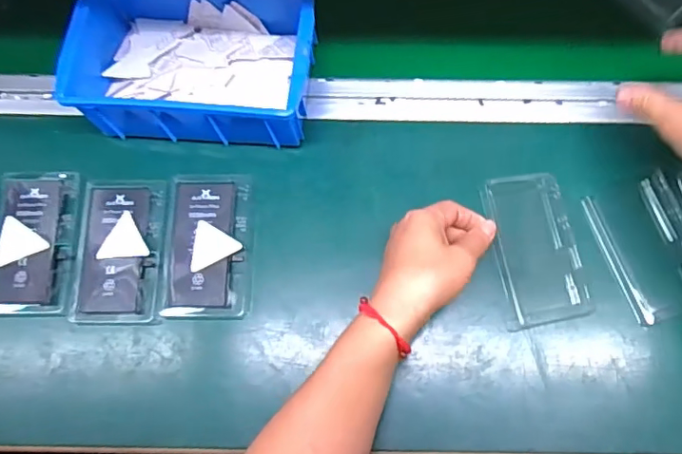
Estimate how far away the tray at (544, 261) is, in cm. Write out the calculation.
Edges: (517, 176), (553, 323)
True size ≈ 13.2 cm
Size in the image = √((553 - 517)² + (323 - 176)²) = 151 px
Focal length ≈ 530 px
Depth = focal length · true size / size in the image = 530 · 13.2 / 151 = 46.3 cm
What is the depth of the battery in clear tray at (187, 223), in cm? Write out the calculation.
Edges: (208, 179), (205, 317)
True size ≈ 12.1 cm
Size in the image = √((208 - 205)² + (317 - 179)²) = 138 px
Depth = focal length · true size / size in the image = 530 · 12.1 / 138 = 46.5 cm
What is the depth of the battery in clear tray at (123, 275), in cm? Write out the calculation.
Edges: (124, 184), (113, 320)
True size ≈ 12.0 cm
Size in the image = √((124 - 113)² + (320 - 184)²) = 136 px
Depth = focal length · true size / size in the image = 530 · 12.0 / 136 = 46.8 cm
